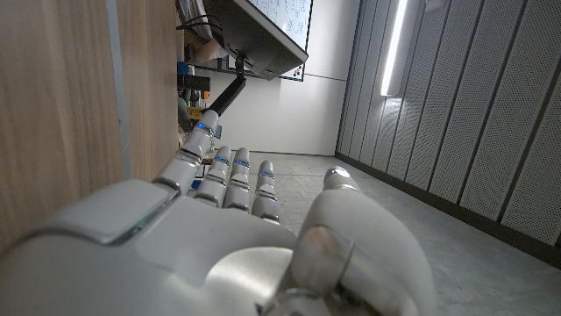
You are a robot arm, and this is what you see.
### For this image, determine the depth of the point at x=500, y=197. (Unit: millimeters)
Roughly 1044mm.

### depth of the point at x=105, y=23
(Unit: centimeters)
Roughly 18.8cm.

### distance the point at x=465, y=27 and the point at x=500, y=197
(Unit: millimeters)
Roughly 967mm.

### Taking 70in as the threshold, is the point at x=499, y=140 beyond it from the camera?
No.

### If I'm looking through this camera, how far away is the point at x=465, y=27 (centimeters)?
Roughly 121.2cm.

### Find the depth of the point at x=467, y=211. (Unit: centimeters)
Roughly 118.8cm.

